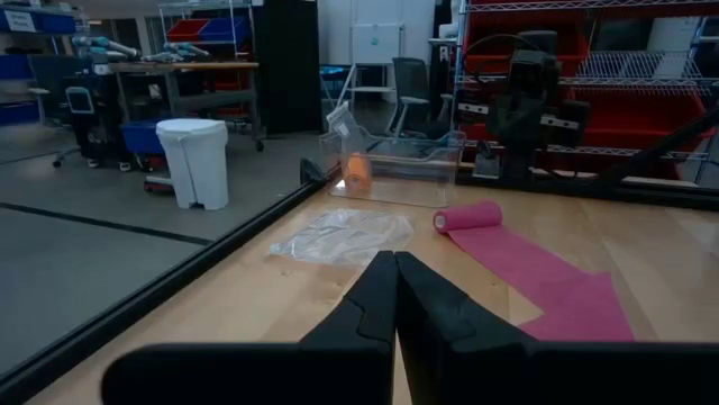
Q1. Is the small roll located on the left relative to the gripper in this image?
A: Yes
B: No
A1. B

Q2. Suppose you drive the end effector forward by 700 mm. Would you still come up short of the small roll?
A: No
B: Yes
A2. A

